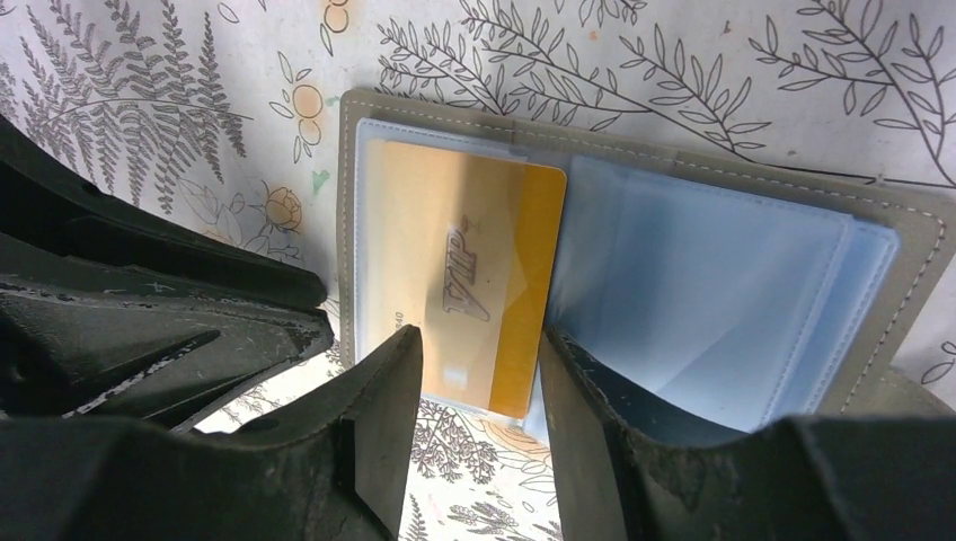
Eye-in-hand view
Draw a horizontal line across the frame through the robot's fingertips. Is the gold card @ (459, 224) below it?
no

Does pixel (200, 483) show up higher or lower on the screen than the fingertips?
lower

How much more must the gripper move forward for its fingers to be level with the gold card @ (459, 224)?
0.9 in

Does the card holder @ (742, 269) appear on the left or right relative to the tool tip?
right

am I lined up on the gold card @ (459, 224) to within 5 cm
yes

